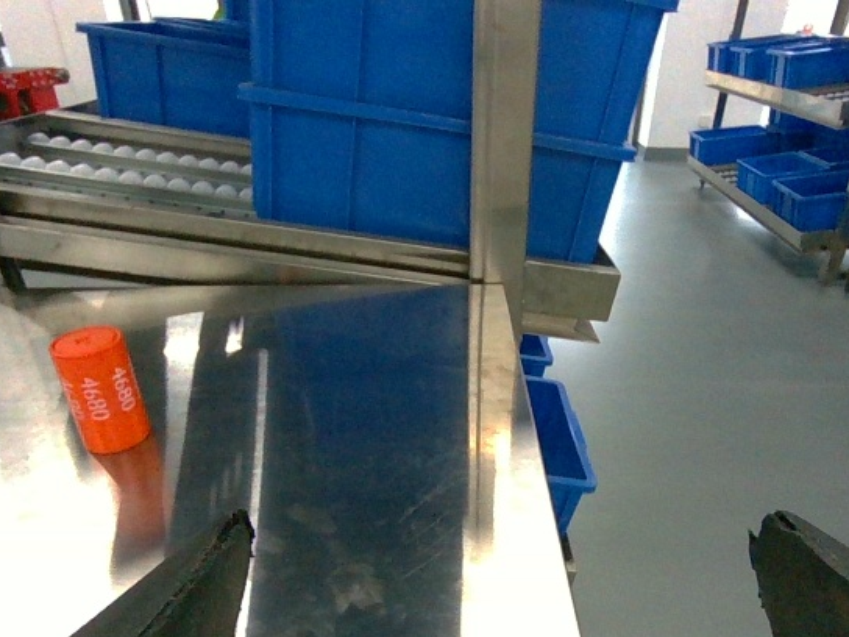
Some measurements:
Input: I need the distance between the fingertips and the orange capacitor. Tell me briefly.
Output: Approximately 40.5 centimeters.
